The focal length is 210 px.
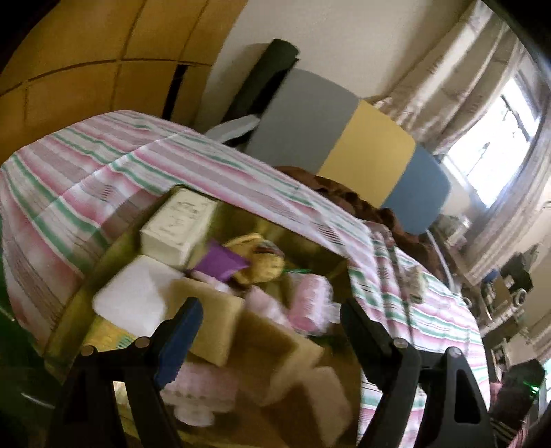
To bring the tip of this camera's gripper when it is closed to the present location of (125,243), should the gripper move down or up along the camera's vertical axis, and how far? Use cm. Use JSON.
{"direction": "up", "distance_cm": 3.2}

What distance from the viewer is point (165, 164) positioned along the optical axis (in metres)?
0.36

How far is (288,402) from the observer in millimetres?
137

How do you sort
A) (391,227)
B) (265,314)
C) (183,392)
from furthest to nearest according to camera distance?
(391,227) → (265,314) → (183,392)

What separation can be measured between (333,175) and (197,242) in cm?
89.5

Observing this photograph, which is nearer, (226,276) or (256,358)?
(256,358)

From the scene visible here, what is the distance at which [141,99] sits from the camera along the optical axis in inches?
25.48

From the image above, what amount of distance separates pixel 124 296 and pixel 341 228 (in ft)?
1.42

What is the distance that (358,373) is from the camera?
0.18 metres

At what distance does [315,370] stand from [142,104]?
1.09m

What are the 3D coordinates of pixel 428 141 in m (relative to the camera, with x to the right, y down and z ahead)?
(0.949, -0.595, 0.908)

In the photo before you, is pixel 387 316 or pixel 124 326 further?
pixel 387 316

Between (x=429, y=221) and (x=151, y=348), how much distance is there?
1372 millimetres

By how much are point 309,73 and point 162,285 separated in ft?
3.68

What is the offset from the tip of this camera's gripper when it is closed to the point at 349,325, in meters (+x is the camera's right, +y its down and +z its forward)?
(0.040, 0.008, -0.035)

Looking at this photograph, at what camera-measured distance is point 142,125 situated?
16.72 inches

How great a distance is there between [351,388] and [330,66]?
4.513ft

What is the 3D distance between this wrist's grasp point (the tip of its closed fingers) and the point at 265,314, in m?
0.08

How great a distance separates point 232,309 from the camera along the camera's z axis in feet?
0.52

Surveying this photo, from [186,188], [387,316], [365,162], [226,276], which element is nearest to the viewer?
[226,276]

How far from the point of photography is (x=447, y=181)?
894 millimetres

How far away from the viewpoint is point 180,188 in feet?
0.86

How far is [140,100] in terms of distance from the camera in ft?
2.13

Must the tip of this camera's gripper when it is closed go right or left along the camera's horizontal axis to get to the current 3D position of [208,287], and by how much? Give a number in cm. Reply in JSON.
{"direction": "left", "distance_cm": 5.4}

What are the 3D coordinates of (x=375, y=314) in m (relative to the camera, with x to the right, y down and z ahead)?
(0.180, 0.128, 0.318)

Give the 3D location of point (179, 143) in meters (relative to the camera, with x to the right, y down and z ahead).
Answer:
(-0.218, -0.231, 0.432)

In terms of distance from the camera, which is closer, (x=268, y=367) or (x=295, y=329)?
(x=268, y=367)
